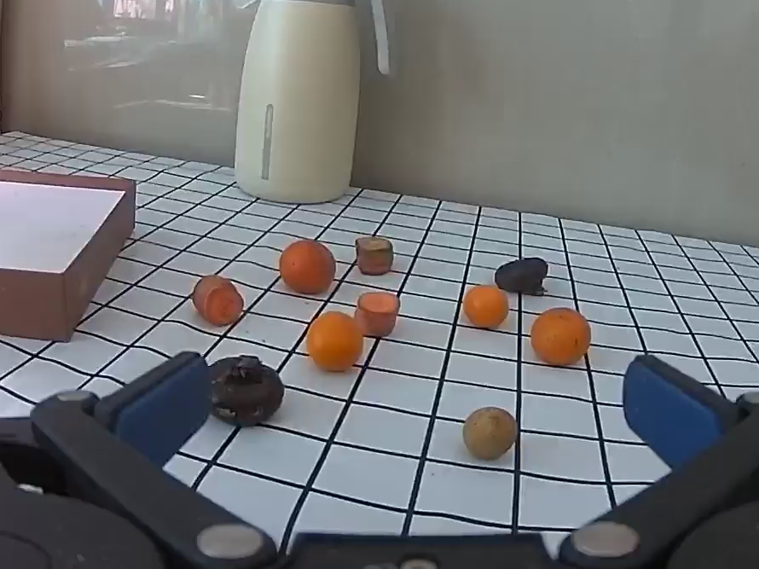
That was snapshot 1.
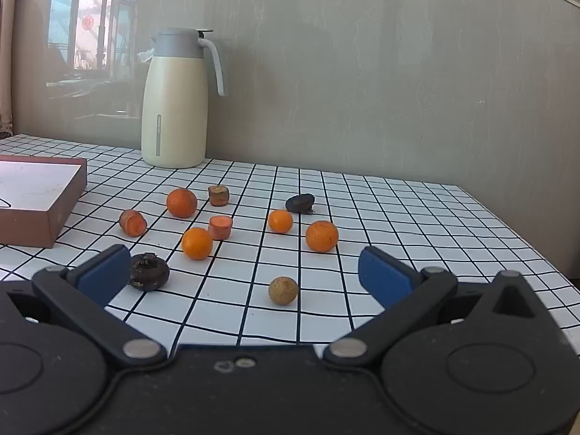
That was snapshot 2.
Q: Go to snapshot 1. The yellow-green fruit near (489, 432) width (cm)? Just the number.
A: 2.7
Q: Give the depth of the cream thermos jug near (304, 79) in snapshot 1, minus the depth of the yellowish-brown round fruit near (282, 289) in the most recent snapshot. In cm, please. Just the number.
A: 34.5
